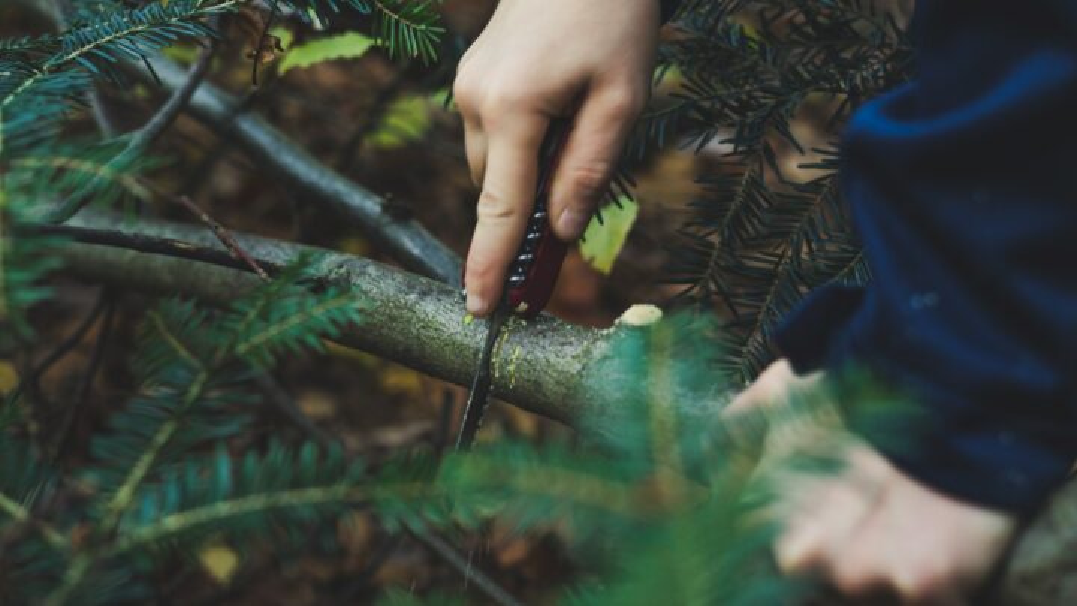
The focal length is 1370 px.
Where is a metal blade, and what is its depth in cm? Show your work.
Pixel: (480, 382)
Edge pixels: (464, 449), (501, 305)
Size in the image = sqrt((501 - 464)**2 + (449 - 305)**2) = 149 px
Physical size ~ 6.2 cm
Depth = focal length * physical size / size in the image = 1370 * 6.2 / 149 = 57.0 cm
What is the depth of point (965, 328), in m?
0.440
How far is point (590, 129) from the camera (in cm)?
57.1
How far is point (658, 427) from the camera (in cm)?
40.2
